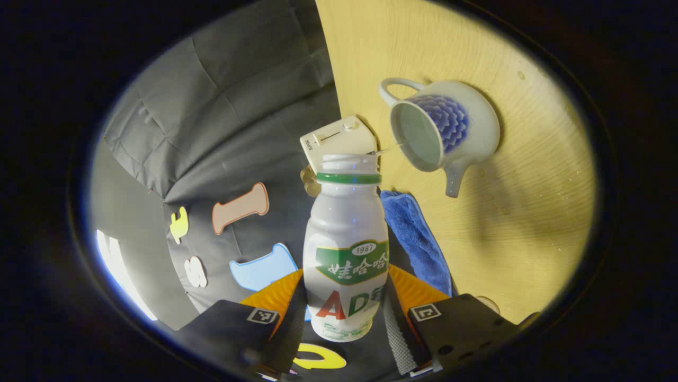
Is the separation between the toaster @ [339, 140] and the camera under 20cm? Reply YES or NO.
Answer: NO
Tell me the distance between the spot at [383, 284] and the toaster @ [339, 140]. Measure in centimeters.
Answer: 37.5cm
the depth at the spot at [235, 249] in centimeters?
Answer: 58.1cm
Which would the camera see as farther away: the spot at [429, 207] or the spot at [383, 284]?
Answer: the spot at [429, 207]
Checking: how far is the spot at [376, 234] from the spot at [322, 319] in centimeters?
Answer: 8.6cm
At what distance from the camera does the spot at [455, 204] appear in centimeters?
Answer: 21.6cm
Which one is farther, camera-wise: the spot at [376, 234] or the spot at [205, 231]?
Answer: the spot at [205, 231]
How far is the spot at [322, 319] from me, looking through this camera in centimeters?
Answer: 9.4cm
